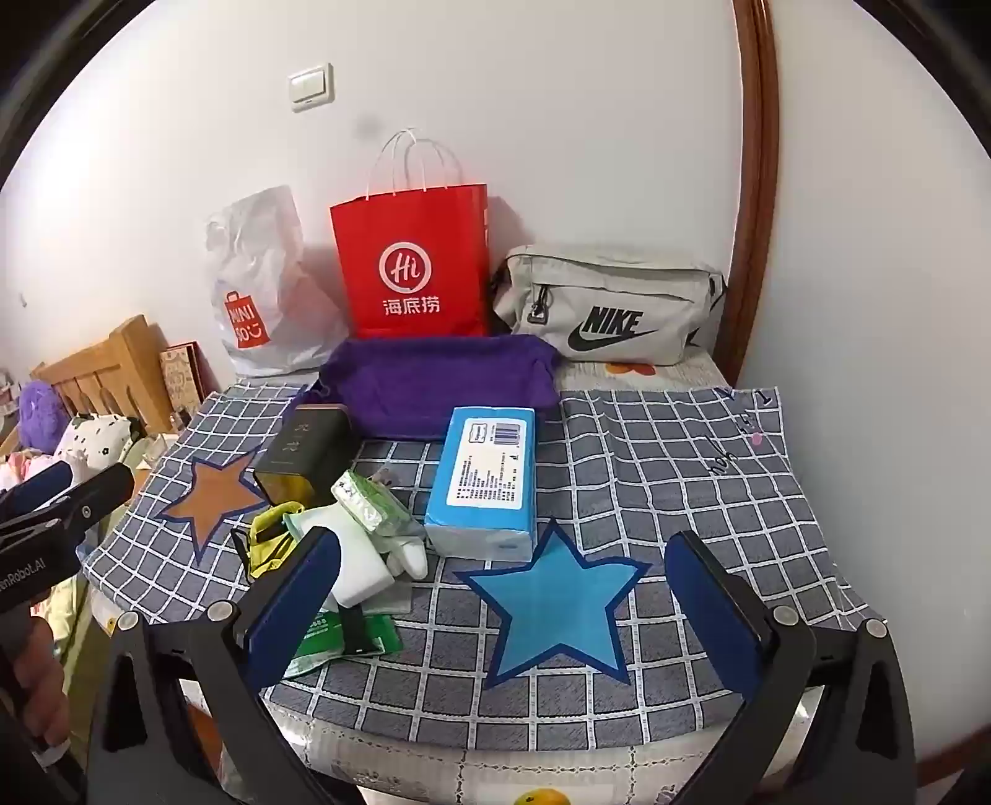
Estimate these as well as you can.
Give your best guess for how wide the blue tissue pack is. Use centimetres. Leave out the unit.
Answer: 9
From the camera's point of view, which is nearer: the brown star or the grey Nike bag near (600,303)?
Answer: brown star
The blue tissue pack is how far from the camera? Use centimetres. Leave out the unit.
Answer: 31
